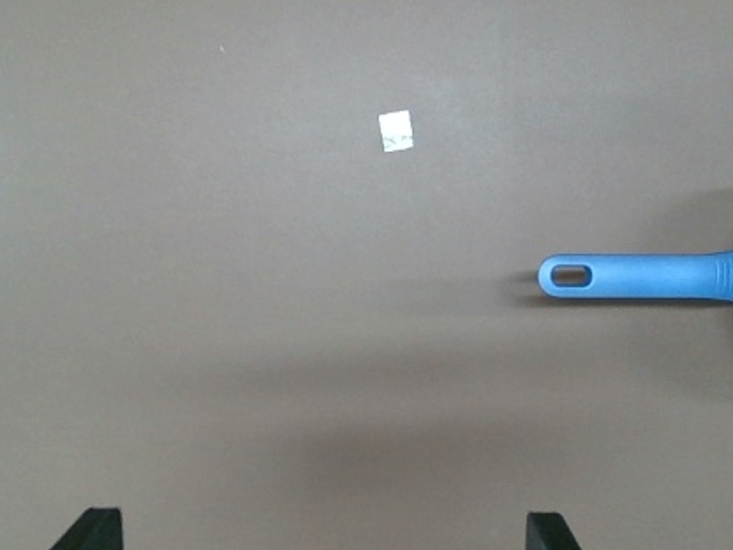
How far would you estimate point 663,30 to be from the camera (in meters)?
0.54

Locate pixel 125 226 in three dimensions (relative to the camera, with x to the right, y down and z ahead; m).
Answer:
(-0.205, -0.041, 0.581)

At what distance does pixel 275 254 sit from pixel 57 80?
0.24 meters

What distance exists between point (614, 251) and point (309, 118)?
0.27 meters

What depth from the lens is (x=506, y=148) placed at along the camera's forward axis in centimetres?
55.6

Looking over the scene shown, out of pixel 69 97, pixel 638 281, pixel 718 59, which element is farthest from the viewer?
pixel 69 97

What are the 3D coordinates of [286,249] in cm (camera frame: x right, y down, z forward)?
(-6.7, -2.2, 57.3)

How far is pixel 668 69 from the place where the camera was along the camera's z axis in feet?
1.78

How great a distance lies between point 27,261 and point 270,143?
236 mm

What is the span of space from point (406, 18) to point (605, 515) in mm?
445

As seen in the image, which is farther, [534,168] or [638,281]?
[534,168]

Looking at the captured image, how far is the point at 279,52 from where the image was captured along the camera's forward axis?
0.56 metres

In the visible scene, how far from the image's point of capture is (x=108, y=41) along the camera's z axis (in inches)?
22.41

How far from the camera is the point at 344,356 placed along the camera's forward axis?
1.894 ft

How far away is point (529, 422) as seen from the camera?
571mm

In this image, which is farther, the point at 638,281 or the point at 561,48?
the point at 561,48

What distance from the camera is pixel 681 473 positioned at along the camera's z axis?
1.858 feet

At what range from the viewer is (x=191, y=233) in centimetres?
57.8

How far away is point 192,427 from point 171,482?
0.05m

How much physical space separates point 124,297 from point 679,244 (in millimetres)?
466

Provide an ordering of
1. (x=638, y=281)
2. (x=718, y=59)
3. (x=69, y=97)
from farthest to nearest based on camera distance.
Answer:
(x=69, y=97), (x=718, y=59), (x=638, y=281)

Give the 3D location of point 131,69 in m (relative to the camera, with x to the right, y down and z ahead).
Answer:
(-0.197, -0.172, 0.570)
